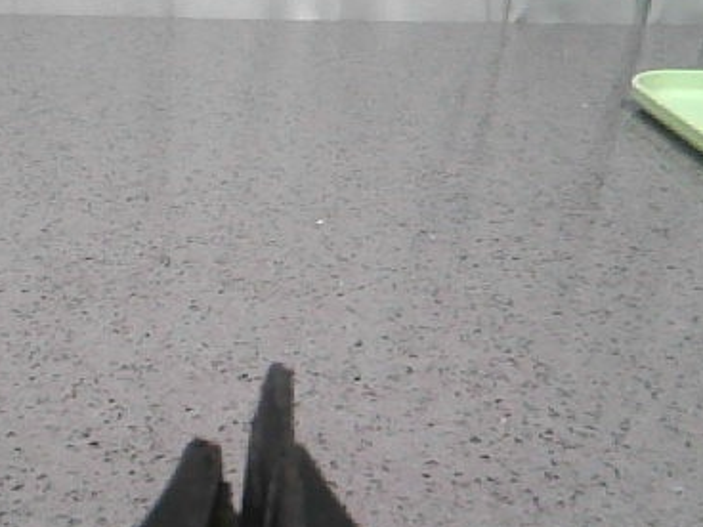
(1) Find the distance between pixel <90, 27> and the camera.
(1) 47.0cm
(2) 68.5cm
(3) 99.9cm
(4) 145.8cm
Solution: (2) 68.5cm
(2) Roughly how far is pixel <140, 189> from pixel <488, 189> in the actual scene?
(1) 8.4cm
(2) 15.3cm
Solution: (2) 15.3cm
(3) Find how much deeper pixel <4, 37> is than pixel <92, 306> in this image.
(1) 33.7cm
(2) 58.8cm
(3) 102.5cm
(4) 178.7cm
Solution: (1) 33.7cm
